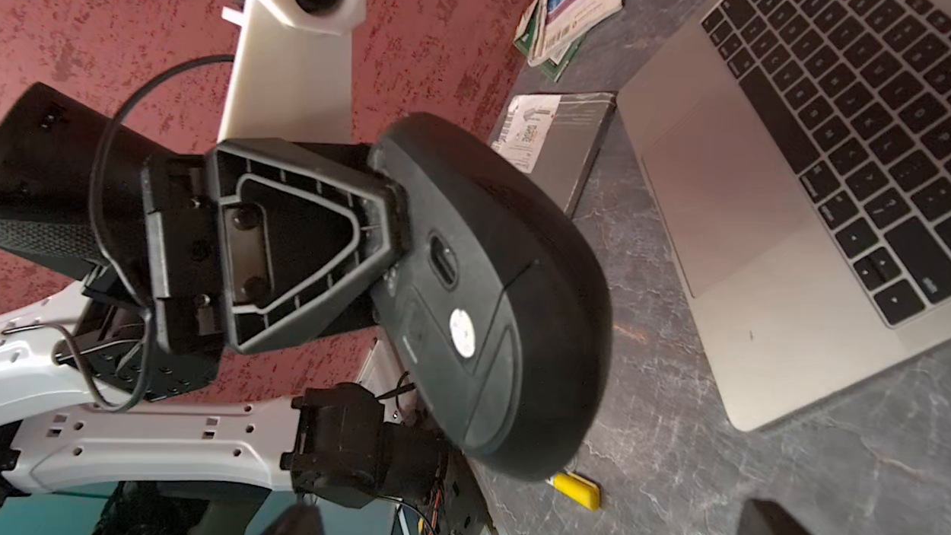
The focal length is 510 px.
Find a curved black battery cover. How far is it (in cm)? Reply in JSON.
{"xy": [494, 316], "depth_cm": 10.6}
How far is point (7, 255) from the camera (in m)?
0.581
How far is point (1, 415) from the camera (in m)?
0.307
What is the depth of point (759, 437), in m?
0.286
